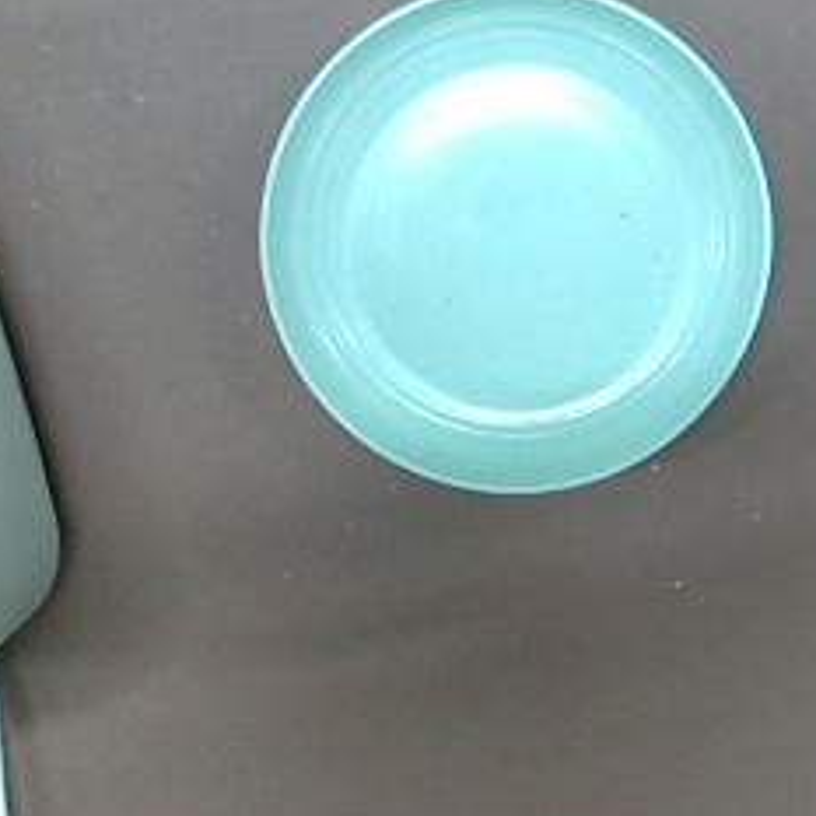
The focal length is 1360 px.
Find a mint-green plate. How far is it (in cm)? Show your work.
Pixel: (516, 197)
Endpoints: (260, 238), (768, 238)
Size in pixels = 768 − 260 = 508 px
Actual size ≈ 19.8 cm
Distance = focal length × actual size / size in pixels = 1360 × 19.8 / 508 = 53.0 cm
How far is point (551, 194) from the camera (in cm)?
54.1
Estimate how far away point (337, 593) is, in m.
0.577
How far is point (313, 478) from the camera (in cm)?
56.9
